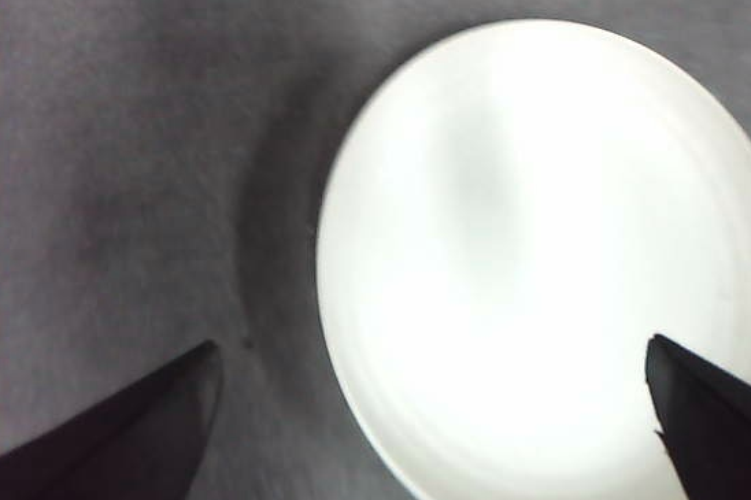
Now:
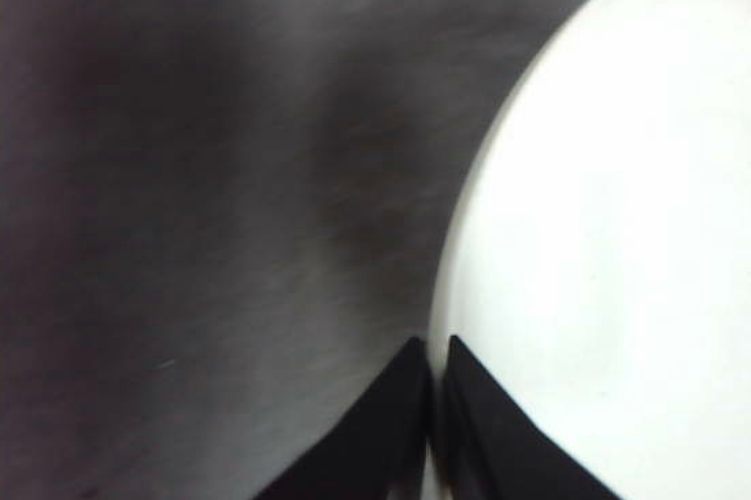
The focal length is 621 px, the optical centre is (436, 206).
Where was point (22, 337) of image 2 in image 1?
[187, 195]
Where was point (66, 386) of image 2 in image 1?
[226, 242]
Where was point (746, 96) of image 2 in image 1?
out of view
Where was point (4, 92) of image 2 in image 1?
out of view
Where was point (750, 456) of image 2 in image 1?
out of view
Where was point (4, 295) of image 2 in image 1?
[171, 156]
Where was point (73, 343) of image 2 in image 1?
[231, 203]
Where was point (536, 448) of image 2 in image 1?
on the gripper
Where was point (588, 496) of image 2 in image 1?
on the gripper
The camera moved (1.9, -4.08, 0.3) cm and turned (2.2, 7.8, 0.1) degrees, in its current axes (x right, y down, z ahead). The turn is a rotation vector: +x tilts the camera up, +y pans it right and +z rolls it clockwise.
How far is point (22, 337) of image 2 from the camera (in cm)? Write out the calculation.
Same point in image 1: (187, 195)
Lens distortion: small
Corrected for the turn = (187, 195) rotated by (-2.2, -7.8, -0.1) degrees = (82, 219)
Parallax in y = 219 - 337 = -118 px
Pixels from centre = 219 - 206 = 13 px
Depth = (focal length × move down - pixels from centre × move ahead) / parallax = (621 × (-4.08) - 13 × 0.3) / (-118) = (-2533.68 - 3.9) / (-118) = -2537.58 / (-118) = 21.5 cm
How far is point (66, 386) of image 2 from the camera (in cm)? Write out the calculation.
Same point in image 1: (226, 242)
Lens distortion: small
Corrected for the turn = (226, 242) rotated by (-2.2, -7.8, -0.1) degrees = (126, 269)
Parallax in y = 269 - 386 = -117 px
Pixels from centre = 269 - 206 = 63 px
Depth = (focal length × move down - pixels from centre × move ahead) / parallax = (621 × (-4.08) - 63 × 0.3) / (-117) = (-2533.68 - 18.9) / (-117) = -2552.58 / (-117) = 21.8 cm
